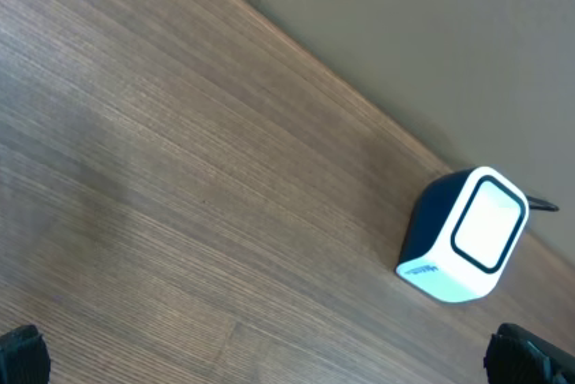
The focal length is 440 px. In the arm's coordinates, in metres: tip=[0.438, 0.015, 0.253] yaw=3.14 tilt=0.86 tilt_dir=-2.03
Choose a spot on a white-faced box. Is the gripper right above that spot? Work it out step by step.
White-faced box: pixel (465, 235)
Spot straight below the gripper: (100, 329)
Offset right in the picture ≈ 0.312 m
Offset up in the picture ≈ 0.088 m
Picture right, in the arm's axes = (cos(yaw), sin(yaw)) = (cos(3.14), sin(3.14)) = (-1.000, 0.002)
Picture up, in the arm's axes = (-sin(yaw), cos(yaw)) = (-0.002, -1.000)
Move = offset right × picture right + offset up × picture up = 0.312 × (-1.000, 0.002) + 0.088 × (-0.002, -1.000) = (-0.312, -0.087) m
Target = tip + move = (0.438, 0.015) + (-0.312, -0.087) = (0.126, -0.072) m
Distance to move = √((-0.312)² + (-0.087)²) = 0.324 m
Lined up (within 0.02 m)? 0.324 ≥ 0.02, so no
